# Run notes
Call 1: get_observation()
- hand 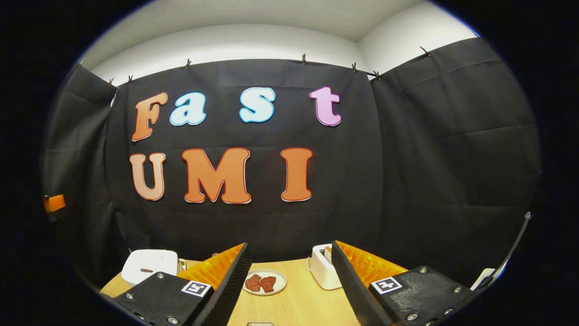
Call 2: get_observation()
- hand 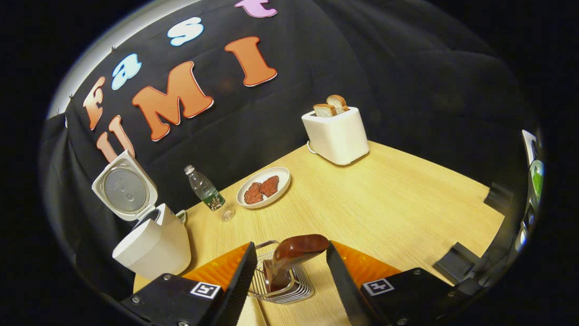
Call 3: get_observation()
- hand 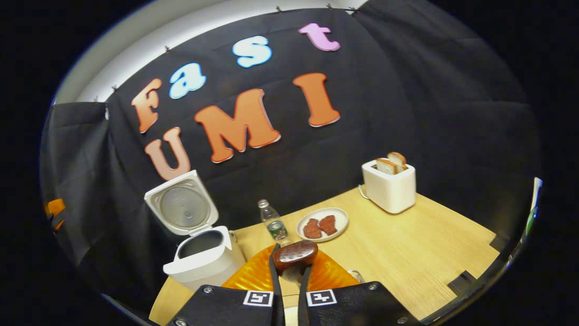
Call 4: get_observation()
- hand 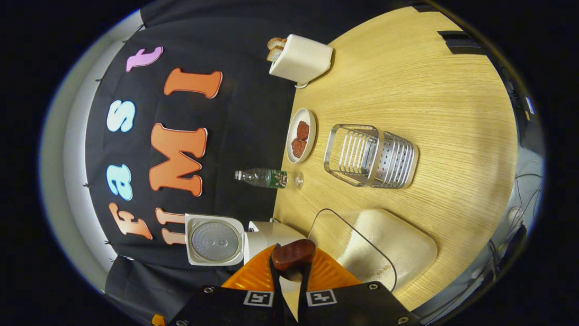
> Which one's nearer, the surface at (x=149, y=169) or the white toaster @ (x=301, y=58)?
white toaster @ (x=301, y=58)
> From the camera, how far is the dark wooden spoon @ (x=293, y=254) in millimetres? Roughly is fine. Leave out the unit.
100
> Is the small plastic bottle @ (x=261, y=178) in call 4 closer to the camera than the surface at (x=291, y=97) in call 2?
yes
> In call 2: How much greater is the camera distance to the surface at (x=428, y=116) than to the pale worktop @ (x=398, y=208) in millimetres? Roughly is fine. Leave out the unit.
279
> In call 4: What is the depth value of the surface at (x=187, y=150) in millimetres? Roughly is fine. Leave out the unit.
691
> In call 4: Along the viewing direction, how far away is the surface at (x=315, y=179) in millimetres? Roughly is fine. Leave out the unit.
491
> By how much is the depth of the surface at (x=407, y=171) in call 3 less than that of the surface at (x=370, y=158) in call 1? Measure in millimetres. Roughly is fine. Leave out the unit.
505
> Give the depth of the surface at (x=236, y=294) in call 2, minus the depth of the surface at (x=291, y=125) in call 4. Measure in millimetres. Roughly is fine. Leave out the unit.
-587
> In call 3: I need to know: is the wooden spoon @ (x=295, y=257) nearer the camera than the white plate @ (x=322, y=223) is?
yes
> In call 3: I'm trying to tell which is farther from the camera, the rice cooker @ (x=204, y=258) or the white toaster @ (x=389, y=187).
white toaster
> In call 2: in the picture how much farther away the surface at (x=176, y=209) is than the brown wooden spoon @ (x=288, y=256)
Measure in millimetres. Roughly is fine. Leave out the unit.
641
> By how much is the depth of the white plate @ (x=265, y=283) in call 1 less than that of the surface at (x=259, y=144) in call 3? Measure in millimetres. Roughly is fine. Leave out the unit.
246
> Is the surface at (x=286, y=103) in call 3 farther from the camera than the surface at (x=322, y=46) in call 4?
yes
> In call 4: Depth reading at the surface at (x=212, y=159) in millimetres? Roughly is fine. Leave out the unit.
740
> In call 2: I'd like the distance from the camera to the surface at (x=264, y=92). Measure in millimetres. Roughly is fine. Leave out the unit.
681
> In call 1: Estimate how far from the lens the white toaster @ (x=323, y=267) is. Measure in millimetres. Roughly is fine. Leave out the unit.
484
